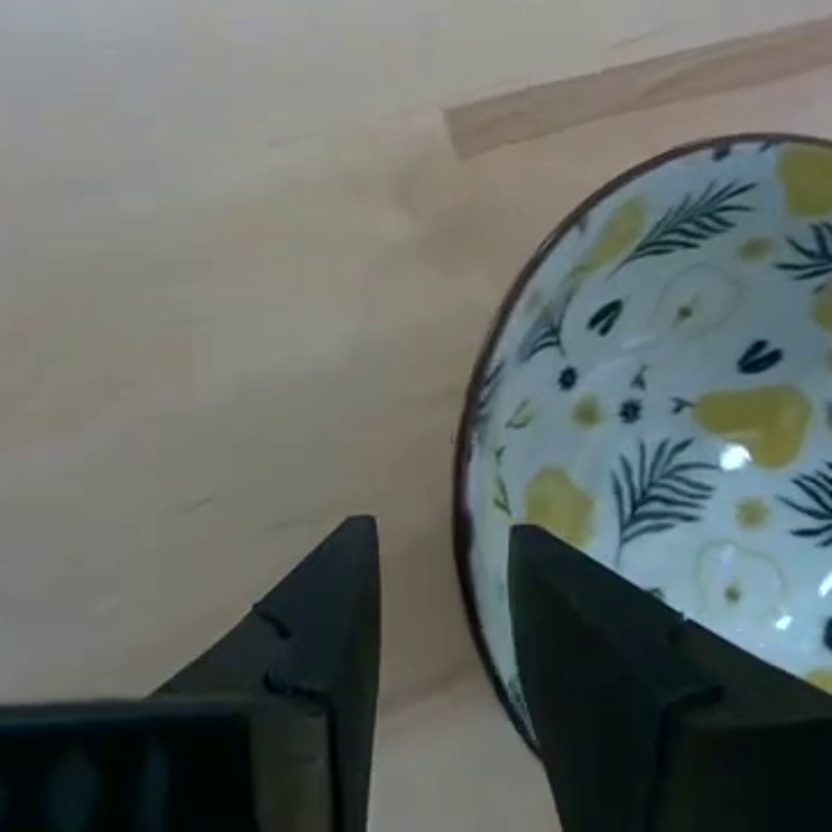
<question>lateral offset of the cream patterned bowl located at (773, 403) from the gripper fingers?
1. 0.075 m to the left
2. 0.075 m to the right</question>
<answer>2. 0.075 m to the right</answer>
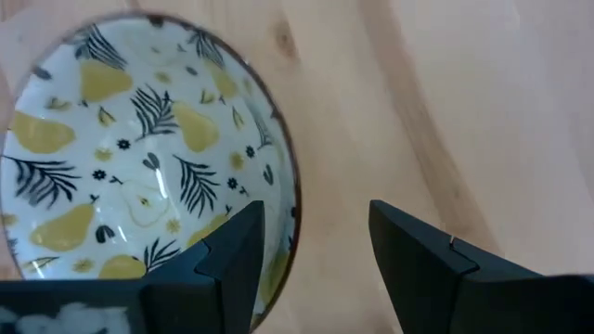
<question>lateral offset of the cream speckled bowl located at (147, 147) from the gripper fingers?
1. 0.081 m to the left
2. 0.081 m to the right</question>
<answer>1. 0.081 m to the left</answer>
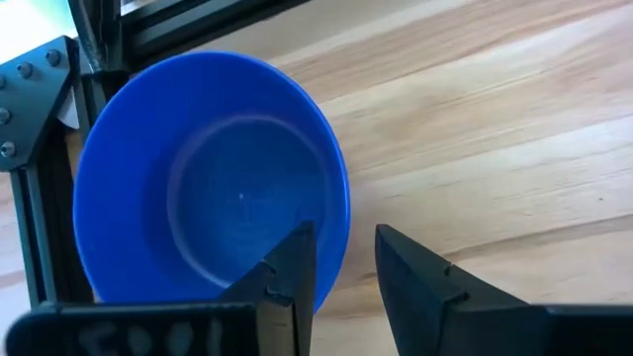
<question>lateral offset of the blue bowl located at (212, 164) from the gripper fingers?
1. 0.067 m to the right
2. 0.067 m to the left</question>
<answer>2. 0.067 m to the left</answer>
